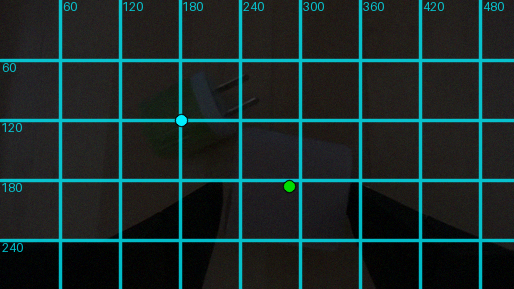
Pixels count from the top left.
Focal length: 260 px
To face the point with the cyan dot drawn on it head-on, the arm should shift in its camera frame up.
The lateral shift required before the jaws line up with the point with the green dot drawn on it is 0.1 cm to the right.
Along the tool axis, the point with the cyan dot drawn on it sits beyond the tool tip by 1.0 cm.
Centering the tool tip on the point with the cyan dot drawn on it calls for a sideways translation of 4.3 cm to the left.
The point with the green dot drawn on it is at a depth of 9.7 cm.
